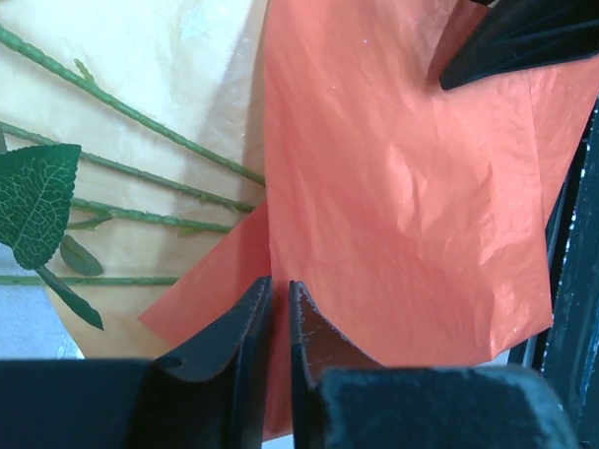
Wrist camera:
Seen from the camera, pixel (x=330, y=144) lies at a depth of 22 centimetres.
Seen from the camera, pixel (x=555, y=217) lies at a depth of 34 centimetres.
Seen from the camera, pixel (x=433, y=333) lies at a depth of 24 centimetres.
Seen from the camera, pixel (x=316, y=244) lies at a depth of 21 centimetres.
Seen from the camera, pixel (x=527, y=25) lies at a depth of 20 centimetres.
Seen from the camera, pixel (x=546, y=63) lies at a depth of 21 centimetres.
